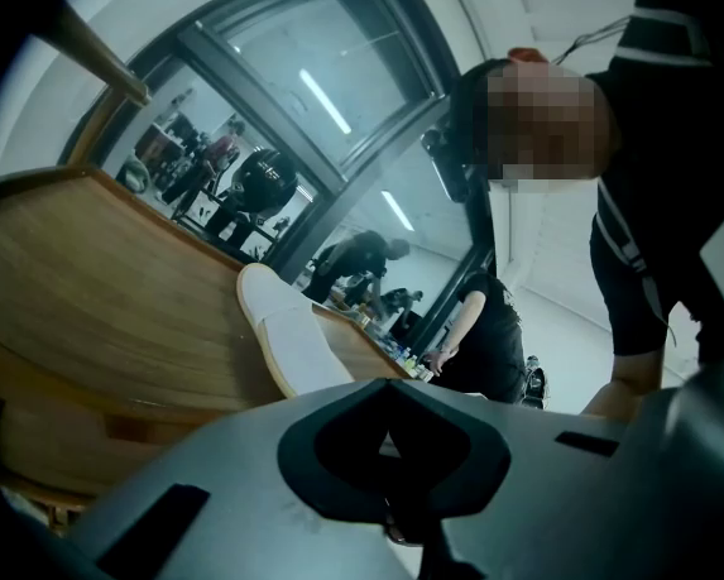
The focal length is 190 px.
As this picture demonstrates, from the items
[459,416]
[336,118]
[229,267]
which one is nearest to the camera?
[459,416]

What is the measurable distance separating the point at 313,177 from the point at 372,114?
1.522 ft

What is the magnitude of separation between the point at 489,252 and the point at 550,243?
1184mm

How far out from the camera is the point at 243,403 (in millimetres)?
121

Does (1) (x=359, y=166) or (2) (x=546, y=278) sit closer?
(1) (x=359, y=166)

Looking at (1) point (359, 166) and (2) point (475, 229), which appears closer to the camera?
(1) point (359, 166)

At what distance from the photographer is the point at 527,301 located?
2778mm

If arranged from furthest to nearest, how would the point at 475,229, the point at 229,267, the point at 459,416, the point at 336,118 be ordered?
the point at 475,229 → the point at 336,118 → the point at 229,267 → the point at 459,416

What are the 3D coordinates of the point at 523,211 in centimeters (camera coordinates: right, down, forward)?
(182.3, -90.8, 164.0)

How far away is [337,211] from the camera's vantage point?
730mm

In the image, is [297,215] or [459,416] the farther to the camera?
[297,215]

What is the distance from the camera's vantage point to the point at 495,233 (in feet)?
5.574

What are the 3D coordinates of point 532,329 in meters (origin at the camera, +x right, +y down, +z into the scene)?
(2.970, 0.704, 2.562)

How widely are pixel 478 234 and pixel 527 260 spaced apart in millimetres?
1412

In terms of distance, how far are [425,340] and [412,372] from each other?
756mm

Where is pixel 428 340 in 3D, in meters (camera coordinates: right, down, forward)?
(0.718, 0.552, 1.944)

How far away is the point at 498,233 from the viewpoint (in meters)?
1.762

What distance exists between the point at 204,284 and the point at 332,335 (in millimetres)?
239

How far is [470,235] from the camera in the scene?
2056 mm

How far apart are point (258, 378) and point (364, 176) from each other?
794mm

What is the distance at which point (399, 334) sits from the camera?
2030 millimetres

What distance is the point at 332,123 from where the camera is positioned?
2.170ft

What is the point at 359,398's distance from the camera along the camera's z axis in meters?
0.083
